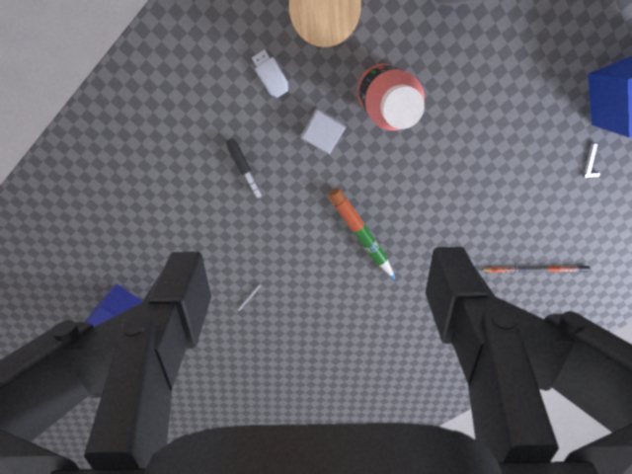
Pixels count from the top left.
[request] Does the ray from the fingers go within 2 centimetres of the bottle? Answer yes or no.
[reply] no
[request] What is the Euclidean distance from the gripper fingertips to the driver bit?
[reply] 38.5 centimetres
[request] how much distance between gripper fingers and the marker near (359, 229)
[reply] 32.0 centimetres
